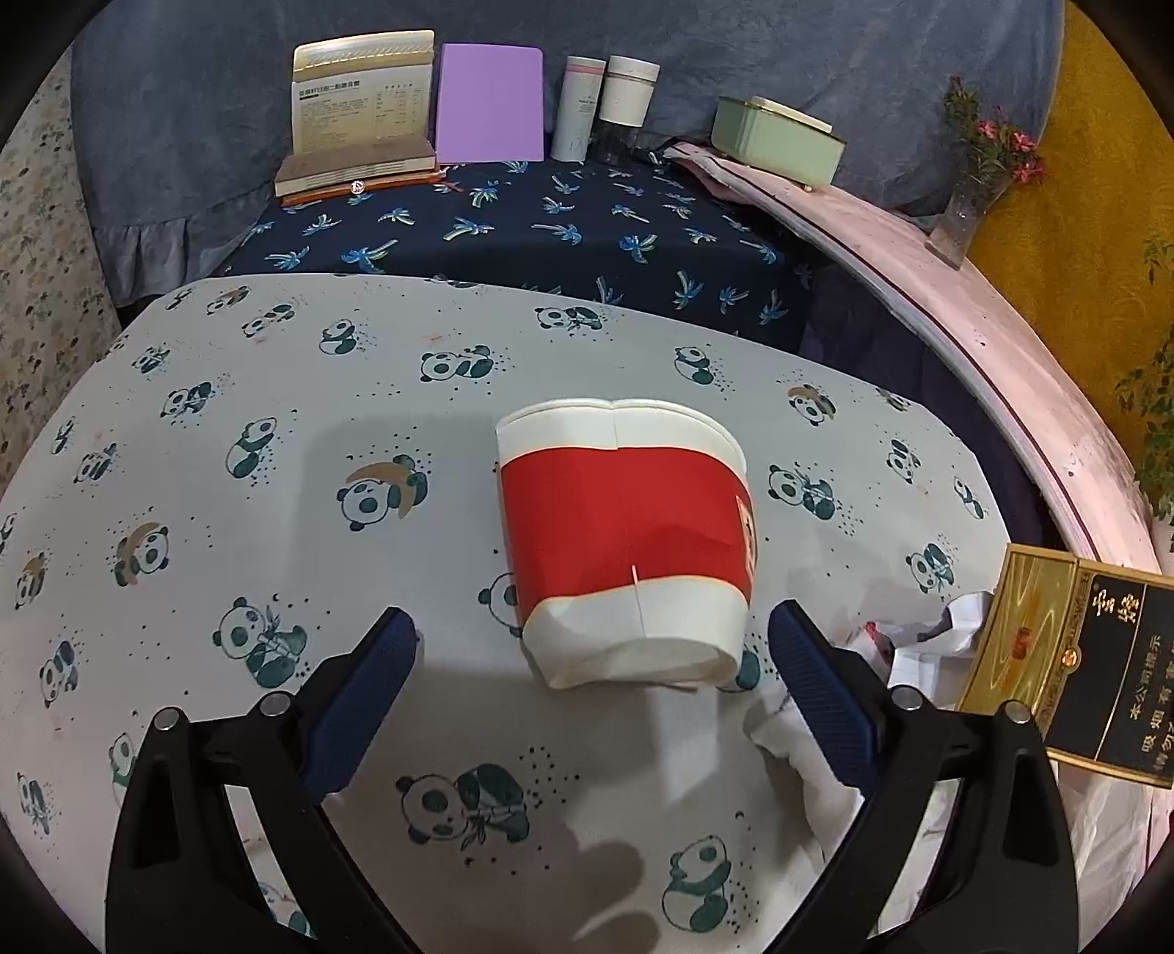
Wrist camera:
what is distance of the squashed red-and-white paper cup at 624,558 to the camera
10.5 centimeters

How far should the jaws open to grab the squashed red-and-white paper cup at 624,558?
7.1 centimeters

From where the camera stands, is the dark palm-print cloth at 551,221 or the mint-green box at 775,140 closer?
the dark palm-print cloth

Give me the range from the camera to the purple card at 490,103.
48.4 centimeters

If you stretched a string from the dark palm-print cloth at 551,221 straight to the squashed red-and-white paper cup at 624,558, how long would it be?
41.5 centimeters

